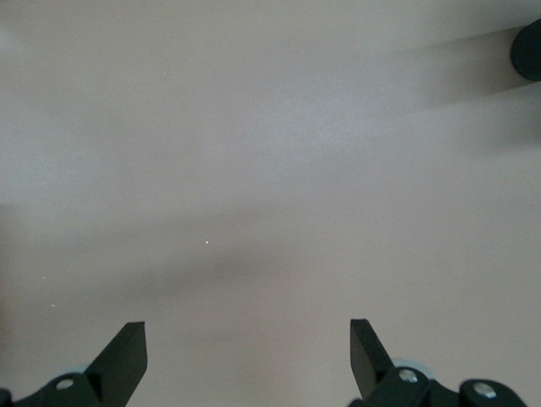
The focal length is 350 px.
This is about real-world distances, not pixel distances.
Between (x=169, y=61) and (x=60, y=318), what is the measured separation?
0.51 m

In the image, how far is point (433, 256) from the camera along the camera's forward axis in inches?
24.31

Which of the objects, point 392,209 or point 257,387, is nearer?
point 392,209

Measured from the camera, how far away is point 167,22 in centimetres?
57.6

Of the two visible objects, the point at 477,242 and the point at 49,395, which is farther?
the point at 477,242

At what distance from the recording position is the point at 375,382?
119mm

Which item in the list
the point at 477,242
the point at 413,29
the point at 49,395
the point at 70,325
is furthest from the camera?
the point at 70,325

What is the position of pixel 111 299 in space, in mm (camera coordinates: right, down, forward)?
(-294, 178, 643)

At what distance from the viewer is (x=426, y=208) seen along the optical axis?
607 mm

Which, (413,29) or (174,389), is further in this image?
(174,389)

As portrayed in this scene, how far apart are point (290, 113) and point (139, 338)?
0.49 m

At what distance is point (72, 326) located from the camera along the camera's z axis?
65.1 cm

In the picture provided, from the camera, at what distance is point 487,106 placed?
1.906 ft

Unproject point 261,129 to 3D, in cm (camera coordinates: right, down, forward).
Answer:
(-1.5, -12.6, 59.5)

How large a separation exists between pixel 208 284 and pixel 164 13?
474 millimetres

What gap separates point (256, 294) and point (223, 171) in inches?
9.05

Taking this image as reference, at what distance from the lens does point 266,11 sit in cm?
57.0

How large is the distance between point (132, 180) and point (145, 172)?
2.9cm

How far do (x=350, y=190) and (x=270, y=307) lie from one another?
0.26 metres

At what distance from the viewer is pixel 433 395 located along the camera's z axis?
0.332 feet

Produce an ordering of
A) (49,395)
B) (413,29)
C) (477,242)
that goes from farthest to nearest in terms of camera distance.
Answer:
(477,242) > (413,29) > (49,395)

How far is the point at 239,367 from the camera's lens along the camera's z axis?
654 millimetres

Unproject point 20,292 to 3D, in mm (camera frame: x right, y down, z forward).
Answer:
(-467, 166, 644)
